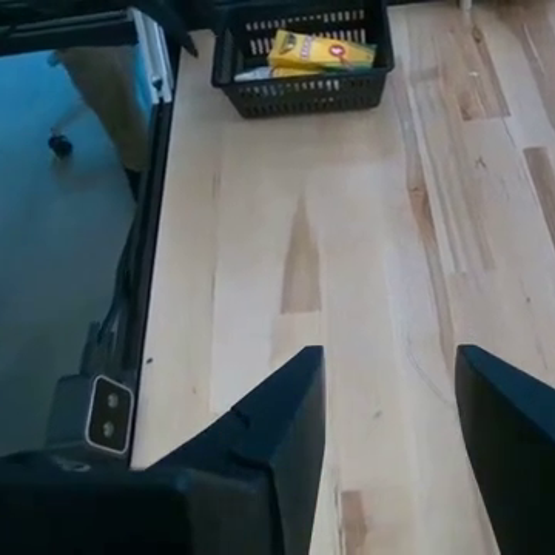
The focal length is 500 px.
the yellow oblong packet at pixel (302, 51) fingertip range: 42.5 centimetres
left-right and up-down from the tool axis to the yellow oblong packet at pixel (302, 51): 5.7 centimetres left, 9.1 centimetres up
